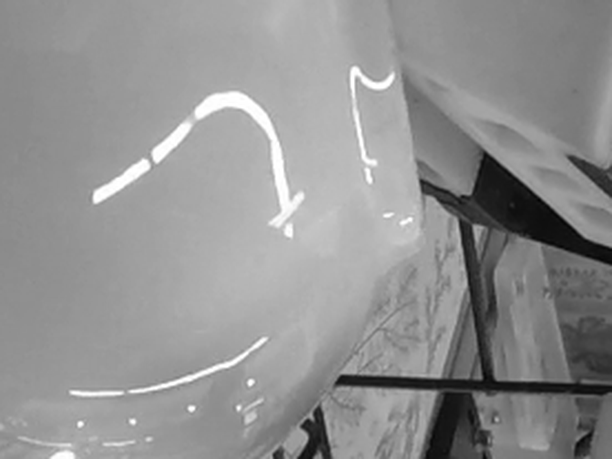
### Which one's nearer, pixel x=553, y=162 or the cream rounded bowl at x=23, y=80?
cream rounded bowl at x=23, y=80

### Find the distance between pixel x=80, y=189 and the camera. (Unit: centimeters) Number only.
7.0

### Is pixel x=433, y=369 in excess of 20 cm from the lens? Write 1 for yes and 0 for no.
1

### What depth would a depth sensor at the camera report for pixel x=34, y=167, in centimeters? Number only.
6.7

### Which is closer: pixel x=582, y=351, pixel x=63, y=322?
pixel x=63, y=322

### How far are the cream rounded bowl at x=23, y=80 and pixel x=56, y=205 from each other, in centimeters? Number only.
1.1

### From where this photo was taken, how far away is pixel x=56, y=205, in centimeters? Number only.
6.9

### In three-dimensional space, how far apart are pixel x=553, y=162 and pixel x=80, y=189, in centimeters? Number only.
8.0

